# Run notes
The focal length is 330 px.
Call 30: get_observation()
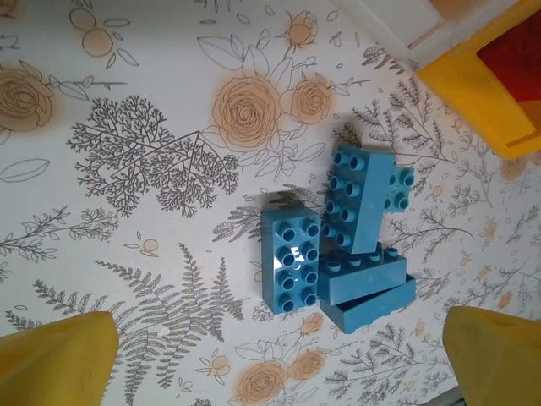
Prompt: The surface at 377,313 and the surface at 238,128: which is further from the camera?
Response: the surface at 377,313

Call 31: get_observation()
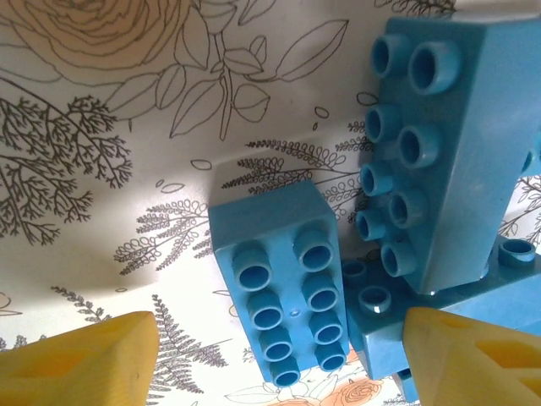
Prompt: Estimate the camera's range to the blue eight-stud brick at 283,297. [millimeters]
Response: 92 millimeters

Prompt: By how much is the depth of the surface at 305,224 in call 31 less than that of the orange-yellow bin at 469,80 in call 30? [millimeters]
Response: 105 millimeters

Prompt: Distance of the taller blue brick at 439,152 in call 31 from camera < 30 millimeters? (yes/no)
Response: no

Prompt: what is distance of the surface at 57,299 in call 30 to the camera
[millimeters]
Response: 170 millimeters

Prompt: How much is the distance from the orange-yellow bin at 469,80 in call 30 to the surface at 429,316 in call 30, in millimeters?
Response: 219 millimeters

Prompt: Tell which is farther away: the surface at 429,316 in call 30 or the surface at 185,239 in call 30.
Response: the surface at 429,316 in call 30

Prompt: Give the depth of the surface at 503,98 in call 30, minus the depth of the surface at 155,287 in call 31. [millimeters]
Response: 95 millimeters

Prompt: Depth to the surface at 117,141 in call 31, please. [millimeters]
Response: 79 millimeters

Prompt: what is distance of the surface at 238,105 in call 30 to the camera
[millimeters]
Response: 181 millimeters

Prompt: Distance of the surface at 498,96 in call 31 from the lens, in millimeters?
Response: 60 millimeters

